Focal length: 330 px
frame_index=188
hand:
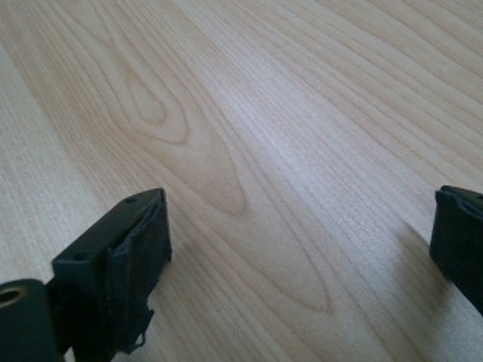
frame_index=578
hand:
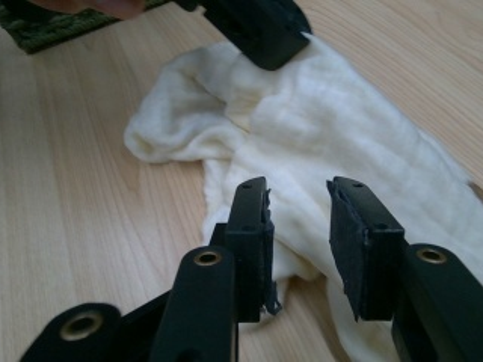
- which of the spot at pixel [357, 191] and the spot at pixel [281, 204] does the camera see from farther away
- The spot at pixel [281, 204].
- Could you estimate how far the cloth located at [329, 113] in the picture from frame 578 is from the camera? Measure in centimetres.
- 12.3 cm.
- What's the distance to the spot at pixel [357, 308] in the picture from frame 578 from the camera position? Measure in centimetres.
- 7.3 cm.
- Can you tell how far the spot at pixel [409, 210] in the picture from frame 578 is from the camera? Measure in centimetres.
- 9.8 cm.
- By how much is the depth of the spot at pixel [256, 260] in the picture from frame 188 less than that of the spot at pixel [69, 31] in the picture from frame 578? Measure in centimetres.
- 16.0 cm.
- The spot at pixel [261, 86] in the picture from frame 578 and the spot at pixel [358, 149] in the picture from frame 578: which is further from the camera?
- The spot at pixel [261, 86] in the picture from frame 578.
